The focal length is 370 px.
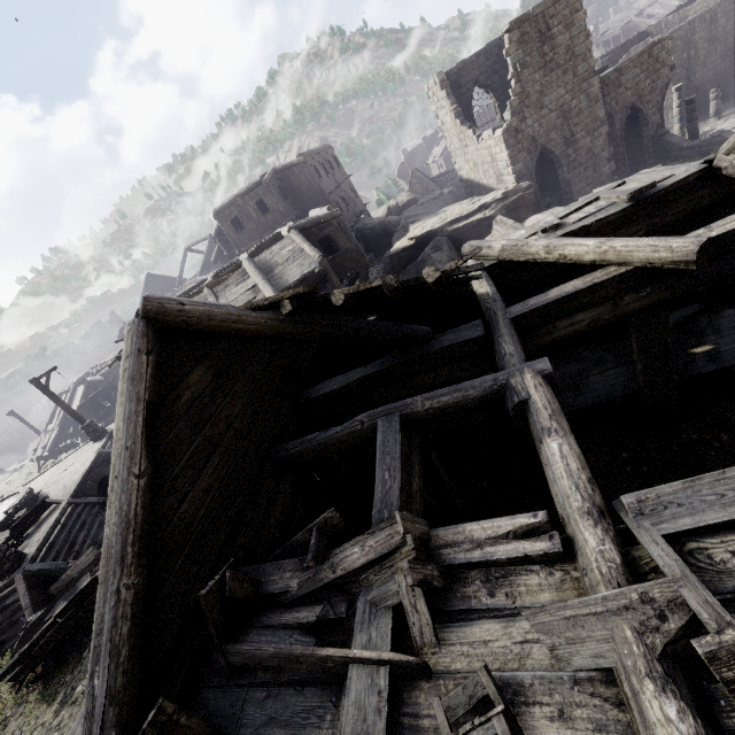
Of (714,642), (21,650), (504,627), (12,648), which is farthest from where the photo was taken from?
(12,648)

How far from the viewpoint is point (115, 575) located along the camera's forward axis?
3.75m

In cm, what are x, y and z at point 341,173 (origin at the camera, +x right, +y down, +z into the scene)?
(-223, -1673, 3178)

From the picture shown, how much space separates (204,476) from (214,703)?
2.53 meters

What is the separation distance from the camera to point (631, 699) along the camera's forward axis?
7.39 feet

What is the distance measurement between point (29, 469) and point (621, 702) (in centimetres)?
4546

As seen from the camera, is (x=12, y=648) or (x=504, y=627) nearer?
(x=504, y=627)

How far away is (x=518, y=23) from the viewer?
1761 centimetres

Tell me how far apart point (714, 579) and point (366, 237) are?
96.6ft

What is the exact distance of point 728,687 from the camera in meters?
1.89

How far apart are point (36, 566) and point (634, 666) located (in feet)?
58.7

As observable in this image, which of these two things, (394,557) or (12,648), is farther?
(12,648)

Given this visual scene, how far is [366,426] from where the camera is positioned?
5801 millimetres

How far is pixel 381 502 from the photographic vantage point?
4480 mm

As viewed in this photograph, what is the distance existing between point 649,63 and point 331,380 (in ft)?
90.8

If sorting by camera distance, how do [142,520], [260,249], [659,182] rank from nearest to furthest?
[142,520] < [659,182] < [260,249]

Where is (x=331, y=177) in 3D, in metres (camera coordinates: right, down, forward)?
(-2.80, -14.70, 28.42)

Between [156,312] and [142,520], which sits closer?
[142,520]

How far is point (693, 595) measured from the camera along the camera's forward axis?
226 cm

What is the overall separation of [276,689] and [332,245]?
2045 centimetres

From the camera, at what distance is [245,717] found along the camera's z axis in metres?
3.50

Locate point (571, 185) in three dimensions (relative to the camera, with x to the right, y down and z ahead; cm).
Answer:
(1179, -1053, 2125)

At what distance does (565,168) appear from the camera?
20.7 metres
